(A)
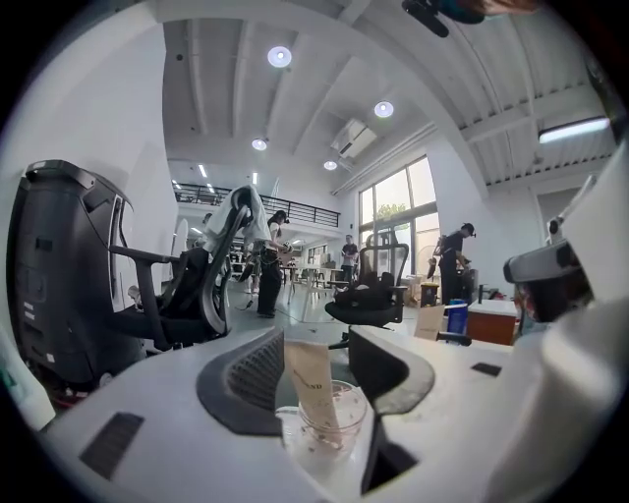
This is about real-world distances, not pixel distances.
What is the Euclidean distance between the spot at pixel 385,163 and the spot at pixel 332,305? Around 5.11 m.
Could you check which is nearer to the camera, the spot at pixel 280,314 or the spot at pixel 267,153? It's the spot at pixel 280,314.
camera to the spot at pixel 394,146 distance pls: I'd estimate 3.59 m.
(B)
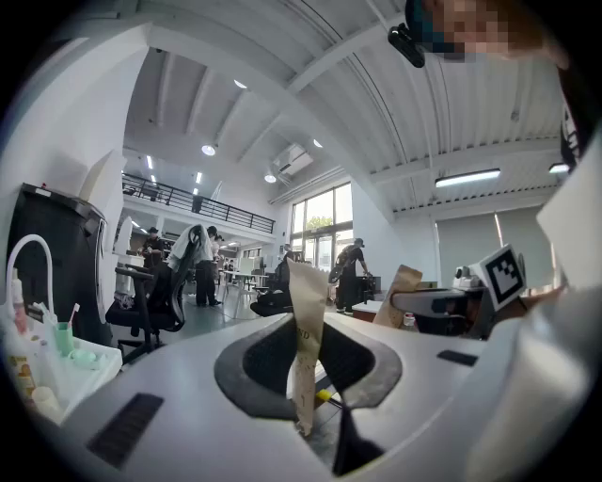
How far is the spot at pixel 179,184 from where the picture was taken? 4.57 m or so.
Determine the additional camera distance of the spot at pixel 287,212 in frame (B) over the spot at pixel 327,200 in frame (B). Just about 0.93 m.
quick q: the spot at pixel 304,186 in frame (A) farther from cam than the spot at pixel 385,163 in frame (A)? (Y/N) Y
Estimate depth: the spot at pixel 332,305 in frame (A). Maybe 1.15 m.
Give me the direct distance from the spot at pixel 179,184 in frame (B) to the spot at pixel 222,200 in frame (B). They're about 2.02 m apart.
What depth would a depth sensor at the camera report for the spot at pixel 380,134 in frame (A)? It's 3.89 m away.
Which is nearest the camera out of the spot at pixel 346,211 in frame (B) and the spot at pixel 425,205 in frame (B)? Pretty sure it's the spot at pixel 425,205 in frame (B).
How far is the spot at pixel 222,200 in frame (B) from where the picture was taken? Its depth is about 5.48 m.
